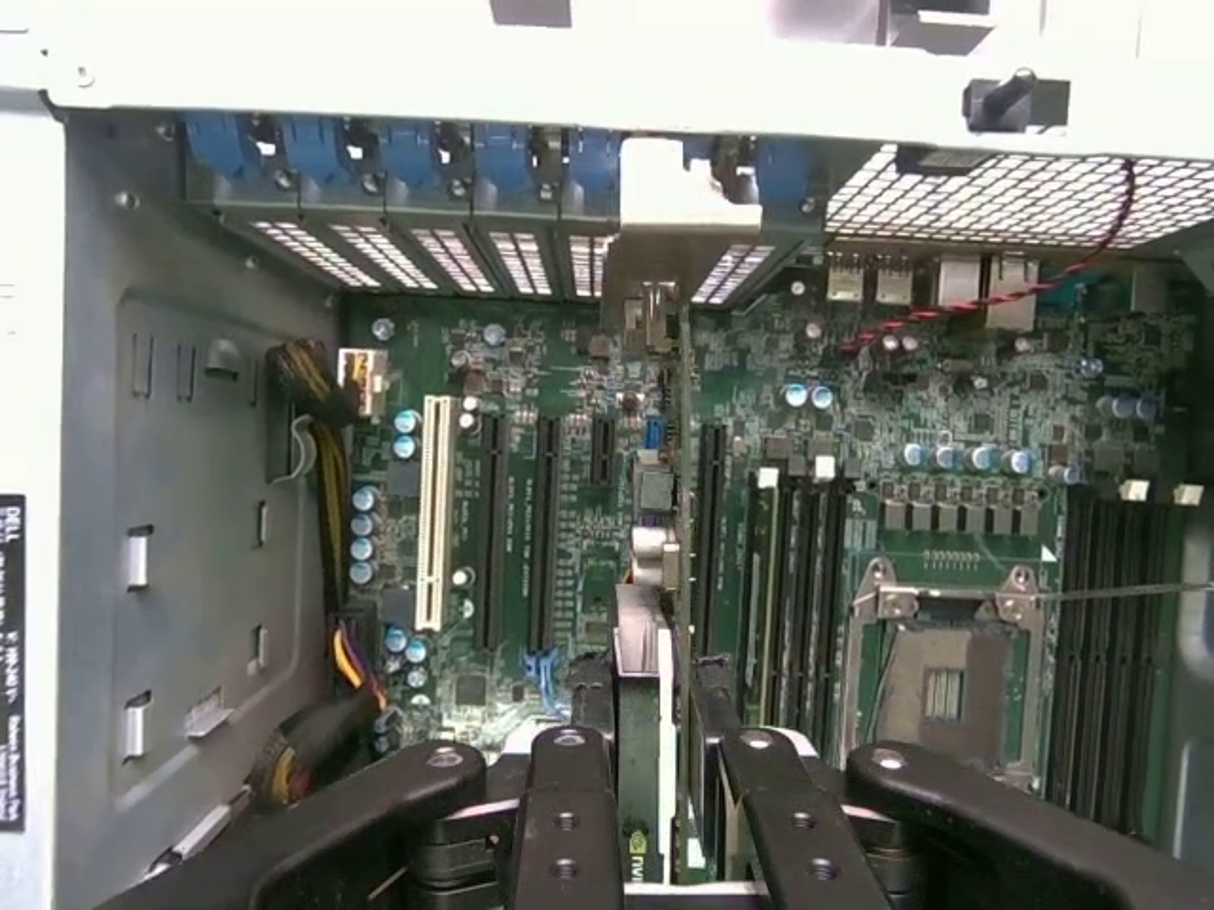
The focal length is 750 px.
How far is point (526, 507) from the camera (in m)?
0.285
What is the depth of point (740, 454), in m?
0.285
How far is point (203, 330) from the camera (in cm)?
18.8
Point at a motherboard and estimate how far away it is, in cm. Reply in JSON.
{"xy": [892, 482], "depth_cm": 28.6}
